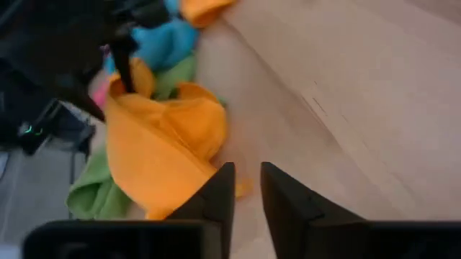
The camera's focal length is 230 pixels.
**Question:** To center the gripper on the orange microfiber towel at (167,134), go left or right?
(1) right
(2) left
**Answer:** (2)

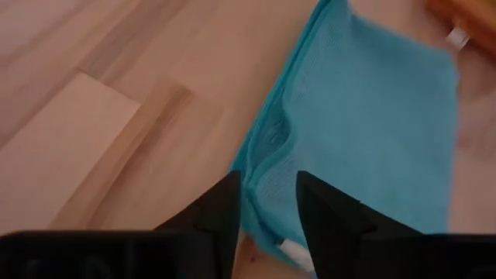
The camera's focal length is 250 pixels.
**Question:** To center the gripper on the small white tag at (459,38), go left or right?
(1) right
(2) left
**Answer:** (1)

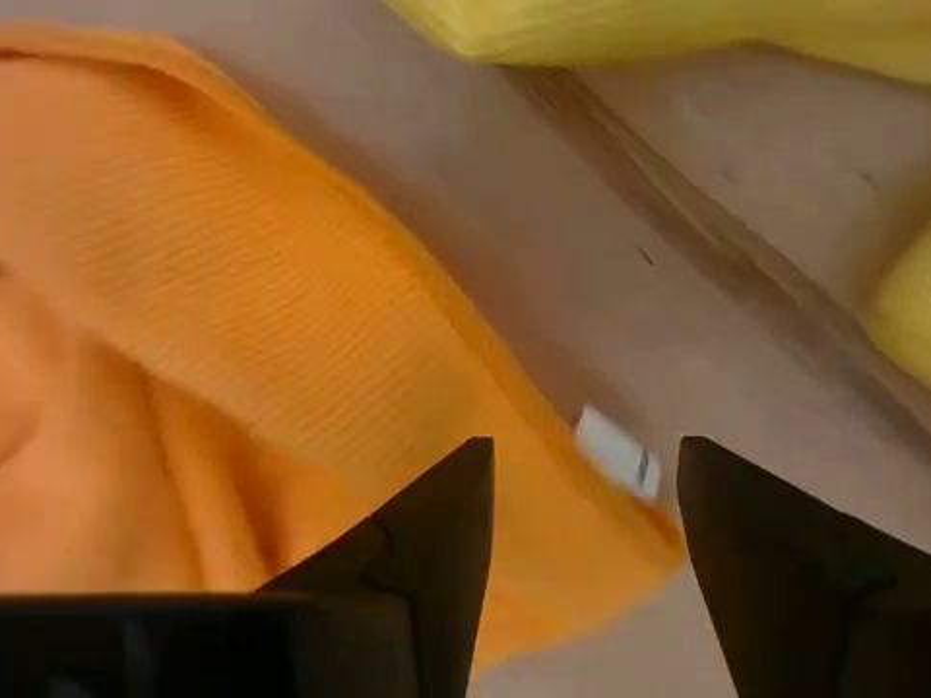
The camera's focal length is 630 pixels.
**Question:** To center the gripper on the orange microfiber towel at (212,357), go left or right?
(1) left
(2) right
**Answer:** (1)

